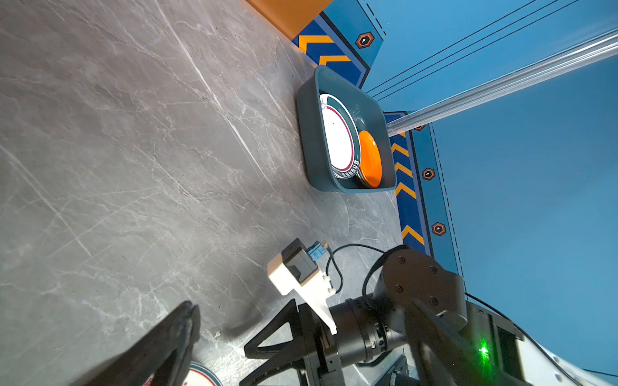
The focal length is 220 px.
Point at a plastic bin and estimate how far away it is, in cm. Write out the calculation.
Pixel: (327, 82)
Edge pixels: (333, 70), (354, 192)
Size in the image = sqrt((354 - 333)^2 + (192 - 70)^2) = 124 px
Real size: about 28.1 cm
Distance from the camera = focal length * real size / size in the image = 220 * 28.1 / 124 = 49.9 cm
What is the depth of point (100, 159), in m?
0.215
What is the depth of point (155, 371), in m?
0.067
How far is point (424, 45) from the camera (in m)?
0.575
